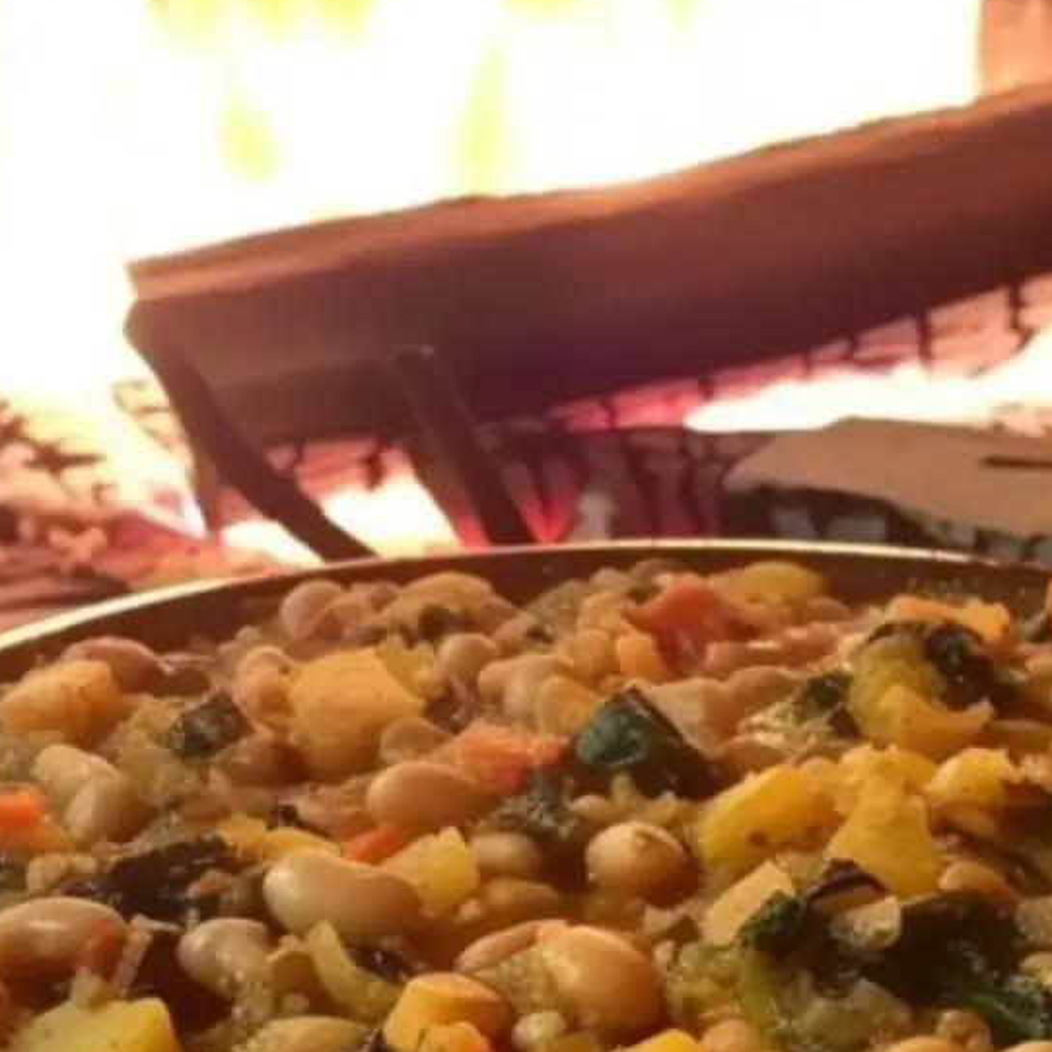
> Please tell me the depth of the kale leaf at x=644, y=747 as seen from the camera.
about 538 mm
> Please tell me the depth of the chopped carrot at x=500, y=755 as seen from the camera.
about 548 mm
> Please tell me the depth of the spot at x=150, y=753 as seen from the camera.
about 562 mm
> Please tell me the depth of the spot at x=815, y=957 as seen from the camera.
about 481 mm
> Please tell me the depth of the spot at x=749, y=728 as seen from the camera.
about 568 mm
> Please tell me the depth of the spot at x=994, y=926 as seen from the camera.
about 490 mm
